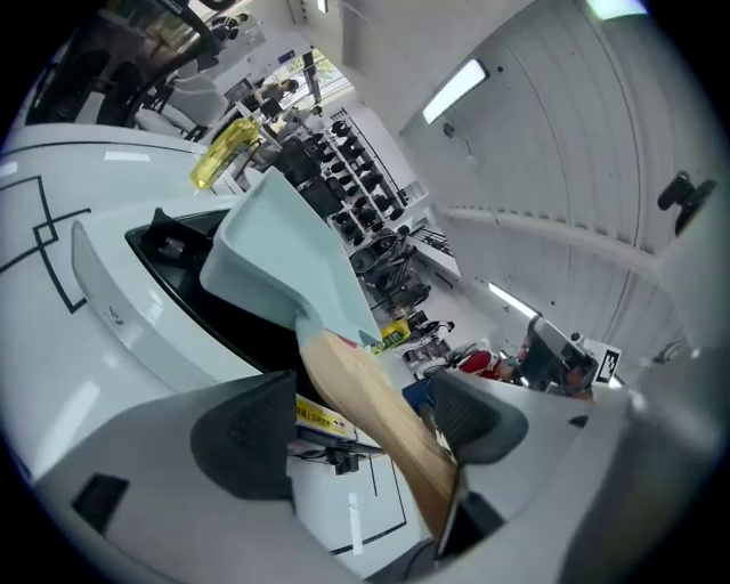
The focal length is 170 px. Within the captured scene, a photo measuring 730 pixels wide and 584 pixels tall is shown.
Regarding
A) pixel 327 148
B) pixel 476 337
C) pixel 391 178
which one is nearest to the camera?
pixel 327 148

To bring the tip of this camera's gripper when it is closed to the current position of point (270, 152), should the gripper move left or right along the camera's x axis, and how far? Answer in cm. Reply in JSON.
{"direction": "left", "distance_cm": 125.8}

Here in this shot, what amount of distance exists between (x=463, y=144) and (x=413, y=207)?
62.88 inches

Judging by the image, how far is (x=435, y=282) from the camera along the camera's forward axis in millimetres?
5898

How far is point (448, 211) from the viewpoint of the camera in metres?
3.34

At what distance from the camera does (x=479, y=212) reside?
247.7 cm

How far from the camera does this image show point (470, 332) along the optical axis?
437.4 cm

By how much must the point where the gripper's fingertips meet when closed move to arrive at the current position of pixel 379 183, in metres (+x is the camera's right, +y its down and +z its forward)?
(0.208, -1.974, 2.616)

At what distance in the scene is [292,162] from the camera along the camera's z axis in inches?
60.27

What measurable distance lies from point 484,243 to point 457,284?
2.56m

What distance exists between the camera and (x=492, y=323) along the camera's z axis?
418.5 cm

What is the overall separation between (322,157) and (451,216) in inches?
112.65

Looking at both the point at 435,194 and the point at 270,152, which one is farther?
the point at 435,194

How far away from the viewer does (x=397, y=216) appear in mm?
2956

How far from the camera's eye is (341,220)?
9.523 ft

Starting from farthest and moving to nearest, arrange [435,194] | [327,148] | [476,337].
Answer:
[476,337] > [435,194] > [327,148]

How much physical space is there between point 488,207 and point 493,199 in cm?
20.9

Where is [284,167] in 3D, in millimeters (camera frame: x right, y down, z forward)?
(-908, -1385, 1552)

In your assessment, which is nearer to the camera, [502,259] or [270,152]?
[270,152]

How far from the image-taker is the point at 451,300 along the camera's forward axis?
17.157 ft

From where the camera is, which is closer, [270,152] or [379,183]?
[270,152]

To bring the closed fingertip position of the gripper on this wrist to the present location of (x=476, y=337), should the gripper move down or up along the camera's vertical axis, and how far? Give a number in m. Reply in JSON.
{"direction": "down", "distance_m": 1.182}

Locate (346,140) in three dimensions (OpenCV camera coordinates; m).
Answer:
(-0.345, -2.528, 2.317)

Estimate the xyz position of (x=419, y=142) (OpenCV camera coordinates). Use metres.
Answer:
(1.009, -2.913, 2.634)

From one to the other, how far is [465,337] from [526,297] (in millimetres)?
2187

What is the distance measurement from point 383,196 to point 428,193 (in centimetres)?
117.4

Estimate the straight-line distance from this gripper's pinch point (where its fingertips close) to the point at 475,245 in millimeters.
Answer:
4161
